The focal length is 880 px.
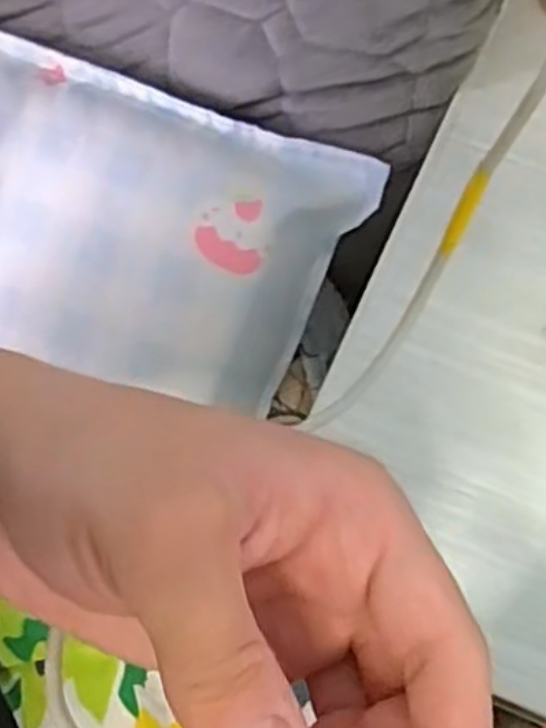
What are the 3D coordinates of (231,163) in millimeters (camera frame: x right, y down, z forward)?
(-18, -92, 419)

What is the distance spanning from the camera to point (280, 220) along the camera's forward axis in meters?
0.409

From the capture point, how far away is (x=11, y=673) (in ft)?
1.222

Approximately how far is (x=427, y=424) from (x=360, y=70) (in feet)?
0.541

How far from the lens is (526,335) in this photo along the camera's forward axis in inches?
14.35

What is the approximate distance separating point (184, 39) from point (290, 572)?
32.2 centimetres

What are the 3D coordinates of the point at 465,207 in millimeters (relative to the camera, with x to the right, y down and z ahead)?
(58, -46, 262)

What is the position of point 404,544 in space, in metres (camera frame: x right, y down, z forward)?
(0.028, 0.039, 0.184)

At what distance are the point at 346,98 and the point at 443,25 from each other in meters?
0.061

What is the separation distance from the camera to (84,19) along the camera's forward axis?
1.543 feet

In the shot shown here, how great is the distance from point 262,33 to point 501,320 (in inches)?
6.77

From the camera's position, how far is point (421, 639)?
0.176 meters

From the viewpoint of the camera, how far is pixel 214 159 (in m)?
0.419

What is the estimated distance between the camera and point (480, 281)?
375 millimetres

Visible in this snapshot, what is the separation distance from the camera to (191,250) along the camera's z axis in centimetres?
40.8

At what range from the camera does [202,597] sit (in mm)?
156

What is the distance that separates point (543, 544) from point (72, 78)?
1.049ft
